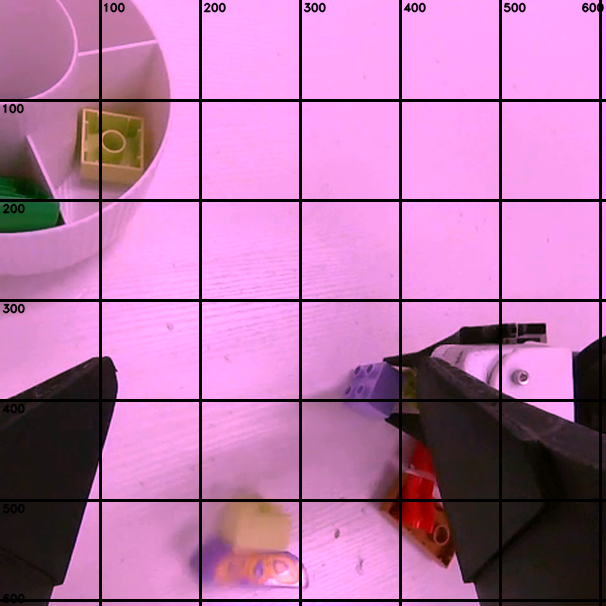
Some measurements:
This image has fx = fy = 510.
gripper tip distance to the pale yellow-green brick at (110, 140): 7.4 inches
